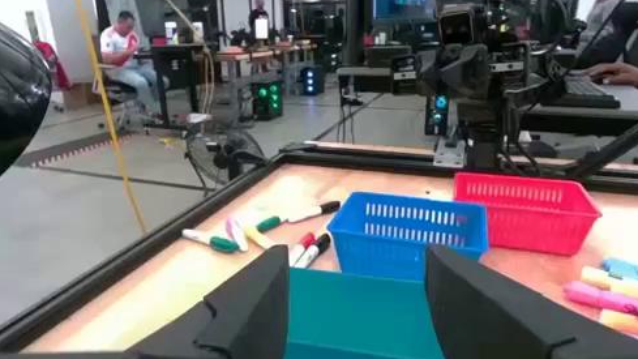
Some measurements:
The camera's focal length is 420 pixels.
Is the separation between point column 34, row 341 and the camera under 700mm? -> Yes
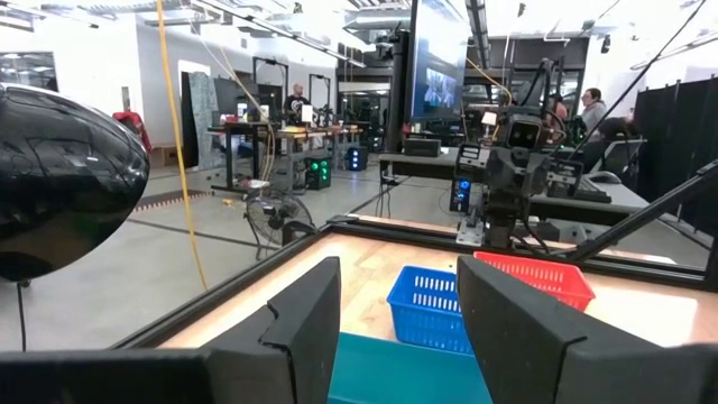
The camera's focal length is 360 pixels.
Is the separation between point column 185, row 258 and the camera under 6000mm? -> Yes
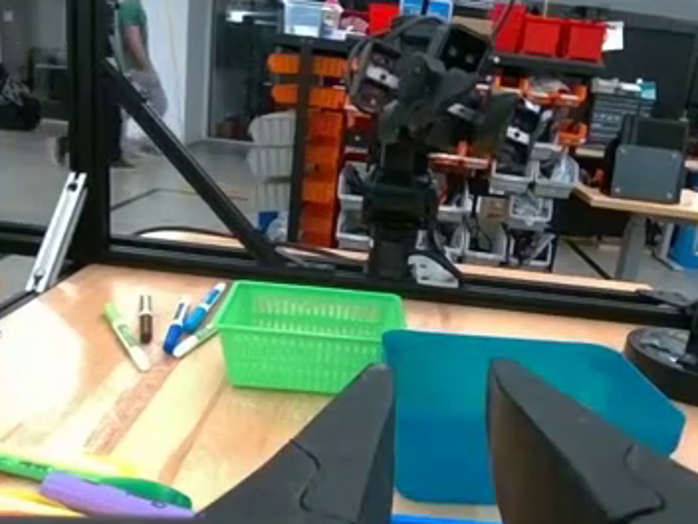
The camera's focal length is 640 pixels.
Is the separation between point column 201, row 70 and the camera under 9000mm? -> Yes
